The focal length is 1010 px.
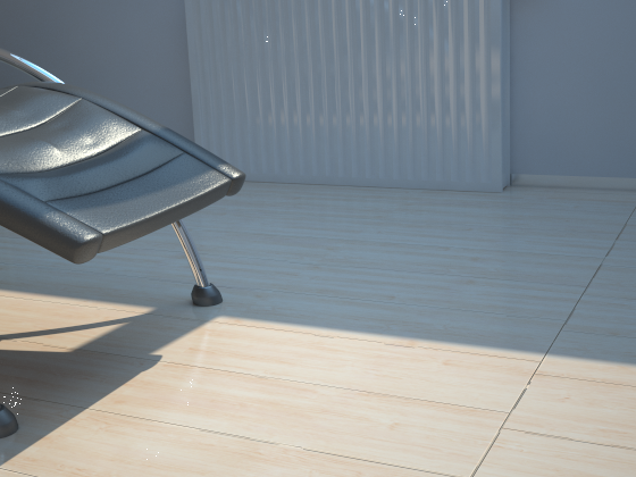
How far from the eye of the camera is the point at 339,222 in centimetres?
318

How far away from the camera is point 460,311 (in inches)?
91.4

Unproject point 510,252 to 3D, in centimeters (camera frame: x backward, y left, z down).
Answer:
(-277, -52, 4)

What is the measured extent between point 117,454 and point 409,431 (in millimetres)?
497

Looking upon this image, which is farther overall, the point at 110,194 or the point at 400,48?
the point at 400,48

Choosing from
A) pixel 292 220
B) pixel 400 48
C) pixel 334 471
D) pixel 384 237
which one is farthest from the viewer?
pixel 400 48

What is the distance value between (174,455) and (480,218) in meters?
1.69

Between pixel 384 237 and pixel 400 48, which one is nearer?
pixel 384 237

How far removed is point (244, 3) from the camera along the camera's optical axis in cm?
367

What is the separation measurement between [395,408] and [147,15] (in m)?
2.61

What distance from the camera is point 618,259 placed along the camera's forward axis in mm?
2666

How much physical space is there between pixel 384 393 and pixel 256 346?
0.37 metres

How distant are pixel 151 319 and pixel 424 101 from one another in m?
1.52

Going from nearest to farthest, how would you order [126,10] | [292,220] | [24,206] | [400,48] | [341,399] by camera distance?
1. [24,206]
2. [341,399]
3. [292,220]
4. [400,48]
5. [126,10]

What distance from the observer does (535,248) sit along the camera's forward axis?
9.19 ft

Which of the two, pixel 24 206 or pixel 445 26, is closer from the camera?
pixel 24 206

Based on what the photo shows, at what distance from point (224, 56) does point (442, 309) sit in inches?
69.8

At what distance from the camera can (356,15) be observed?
351cm

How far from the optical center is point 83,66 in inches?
165

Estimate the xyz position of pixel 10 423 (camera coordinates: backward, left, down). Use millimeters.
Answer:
(-1778, 551, 332)

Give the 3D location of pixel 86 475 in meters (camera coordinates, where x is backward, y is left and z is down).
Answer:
(-1.62, 0.38, 0.39)

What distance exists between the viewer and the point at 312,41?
3.60m

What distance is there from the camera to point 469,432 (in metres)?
1.73
